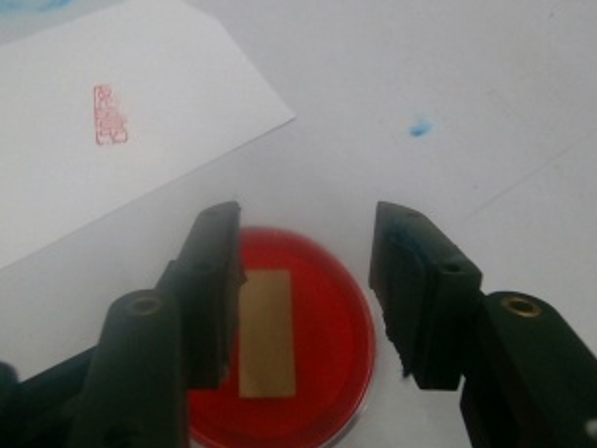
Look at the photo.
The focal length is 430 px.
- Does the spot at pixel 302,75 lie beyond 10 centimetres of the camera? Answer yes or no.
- yes
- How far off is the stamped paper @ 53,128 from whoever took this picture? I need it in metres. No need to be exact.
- Estimated at 0.17 metres.
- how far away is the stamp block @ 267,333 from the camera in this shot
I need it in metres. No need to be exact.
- The depth is 0.12 metres.
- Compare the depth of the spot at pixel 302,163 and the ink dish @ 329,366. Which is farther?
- That would be the spot at pixel 302,163.
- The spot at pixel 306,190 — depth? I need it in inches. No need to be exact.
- The spot at pixel 306,190 sits about 7 inches away.
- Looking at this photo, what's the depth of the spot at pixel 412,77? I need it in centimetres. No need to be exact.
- Roughly 22 centimetres.
